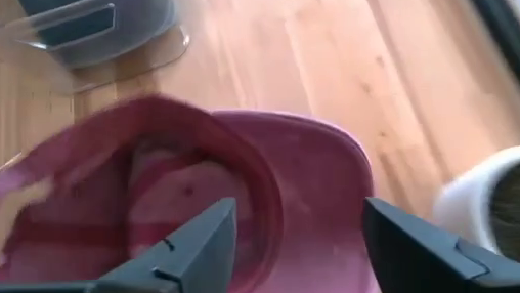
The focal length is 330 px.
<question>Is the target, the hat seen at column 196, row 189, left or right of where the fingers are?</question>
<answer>left</answer>
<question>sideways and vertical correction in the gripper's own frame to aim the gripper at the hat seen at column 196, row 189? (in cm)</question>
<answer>7.4 cm to the left, then 6.8 cm down</answer>
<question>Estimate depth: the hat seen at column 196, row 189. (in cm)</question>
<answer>about 27.6 cm</answer>
